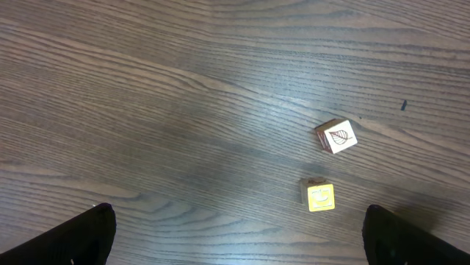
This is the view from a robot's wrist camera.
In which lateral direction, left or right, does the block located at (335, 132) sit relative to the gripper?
Right
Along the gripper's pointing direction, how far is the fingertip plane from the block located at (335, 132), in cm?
17.0 cm
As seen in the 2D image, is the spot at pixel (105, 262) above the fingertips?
No
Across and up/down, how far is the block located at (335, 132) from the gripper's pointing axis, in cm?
Right: 11.2 cm, down: 4.5 cm
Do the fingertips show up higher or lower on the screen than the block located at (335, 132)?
Lower
